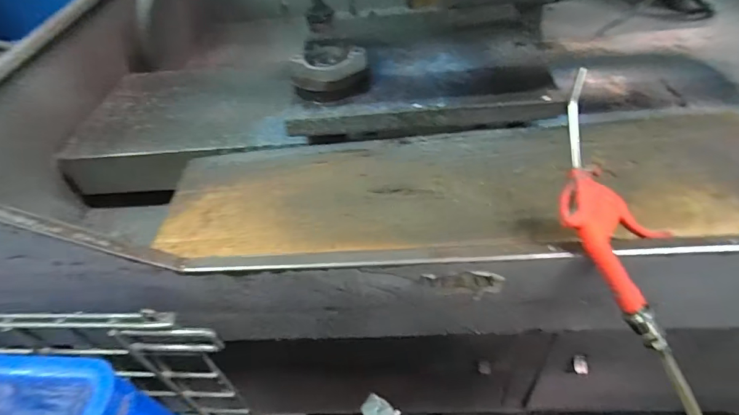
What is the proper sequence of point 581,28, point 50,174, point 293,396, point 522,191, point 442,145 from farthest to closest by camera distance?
point 581,28
point 293,396
point 50,174
point 442,145
point 522,191

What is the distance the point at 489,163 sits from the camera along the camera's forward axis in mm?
501

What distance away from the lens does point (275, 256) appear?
43.8cm

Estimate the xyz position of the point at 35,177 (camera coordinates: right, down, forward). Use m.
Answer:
(-0.501, -0.045, 0.636)

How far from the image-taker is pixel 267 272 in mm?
416

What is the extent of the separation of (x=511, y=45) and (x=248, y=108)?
0.413m

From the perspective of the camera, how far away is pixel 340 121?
548mm

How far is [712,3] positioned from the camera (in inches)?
37.65

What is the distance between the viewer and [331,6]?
0.531 meters

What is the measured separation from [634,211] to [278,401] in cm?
63.0

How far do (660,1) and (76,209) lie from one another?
4.333 ft

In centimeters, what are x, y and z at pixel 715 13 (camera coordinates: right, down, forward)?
(77.5, -43.6, 95.1)

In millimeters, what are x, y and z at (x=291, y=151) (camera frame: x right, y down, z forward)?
(-106, -76, 572)

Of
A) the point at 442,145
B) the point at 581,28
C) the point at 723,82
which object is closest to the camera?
the point at 442,145

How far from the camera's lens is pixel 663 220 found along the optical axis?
418 mm

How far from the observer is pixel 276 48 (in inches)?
38.93

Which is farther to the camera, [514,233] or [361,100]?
[361,100]

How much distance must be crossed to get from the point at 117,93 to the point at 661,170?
833 mm

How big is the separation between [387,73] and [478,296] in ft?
1.100

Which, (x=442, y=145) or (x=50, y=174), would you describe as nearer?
(x=442, y=145)

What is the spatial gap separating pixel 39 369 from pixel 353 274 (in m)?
0.262

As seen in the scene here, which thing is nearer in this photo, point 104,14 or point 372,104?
point 372,104

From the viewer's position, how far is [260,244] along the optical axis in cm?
45.9
